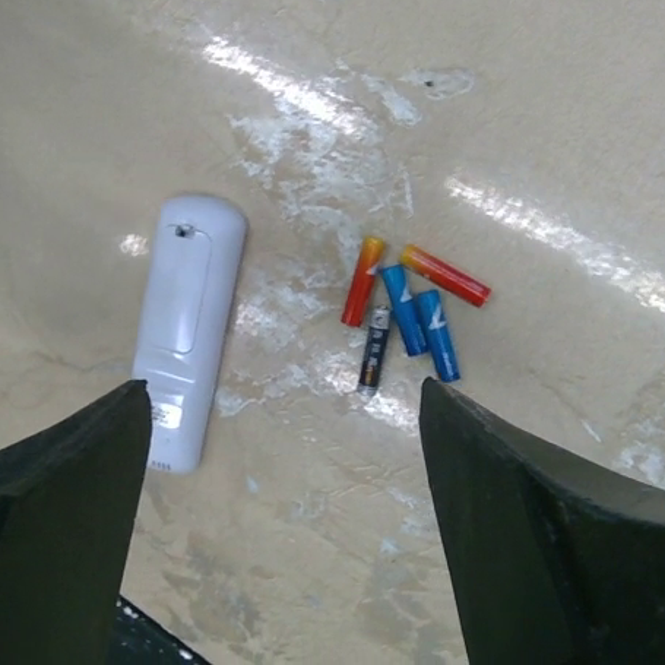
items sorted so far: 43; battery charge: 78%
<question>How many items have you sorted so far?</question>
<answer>I have sorted 43 items so far.</answer>
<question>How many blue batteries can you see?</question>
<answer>There are two blue batteries.</answer>
<question>What distance separates the remote control at column 189, row 329 from the camera? (in cm)</question>
<answer>The remote control at column 189, row 329 sits about 28.2cm away.</answer>
<question>What's the real length of the remote control at column 189, row 329, longest dimension? (in cm)</question>
<answer>14.0cm.</answer>
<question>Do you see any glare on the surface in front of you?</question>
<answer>Yes, there are bright streaks of reflected light on the shiny surface.</answer>
<question>What's the z-distance of the batteries at column 407, row 314 from the camera? (in cm)</question>
<answer>The batteries at column 407, row 314 sit about 26.5cm away.</answer>
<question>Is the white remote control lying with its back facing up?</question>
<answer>Yes, its back is facing up.</answer>
<question>8cm of clearance, enough for the remote control at column 189, row 329?</question>
<answer>yes</answer>
